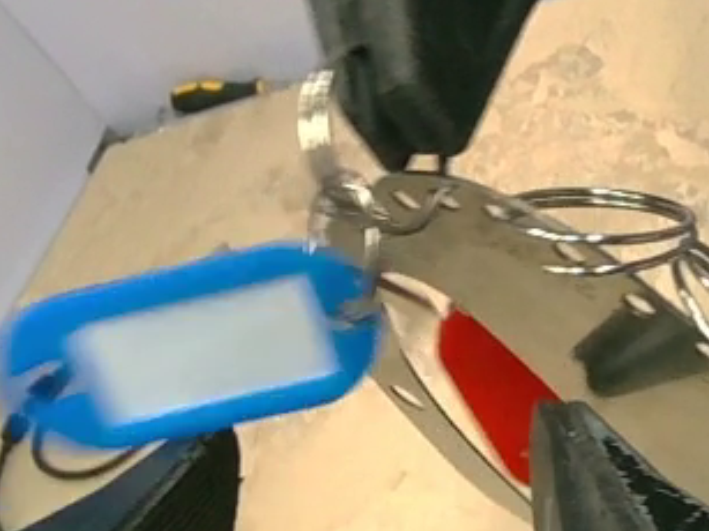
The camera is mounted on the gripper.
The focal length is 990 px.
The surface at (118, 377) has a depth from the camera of 12.2 centimetres.
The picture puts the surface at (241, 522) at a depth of 57.5 centimetres.
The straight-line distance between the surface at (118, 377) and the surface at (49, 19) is 96.4 centimetres.
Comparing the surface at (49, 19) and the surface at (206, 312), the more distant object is the surface at (49, 19).
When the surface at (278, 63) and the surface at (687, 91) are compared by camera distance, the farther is the surface at (278, 63).
